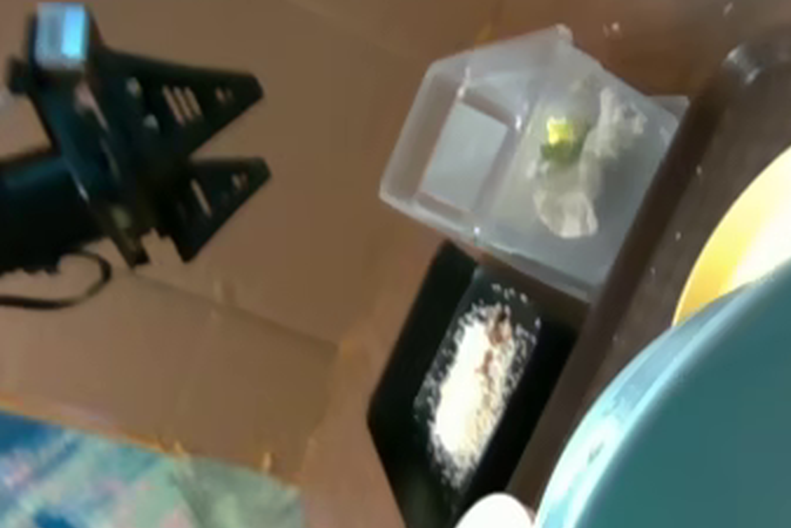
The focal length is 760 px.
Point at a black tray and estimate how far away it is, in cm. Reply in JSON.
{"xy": [461, 282], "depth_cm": 70.2}
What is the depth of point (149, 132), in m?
0.371
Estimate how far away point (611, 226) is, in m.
0.490
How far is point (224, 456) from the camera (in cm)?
104.6
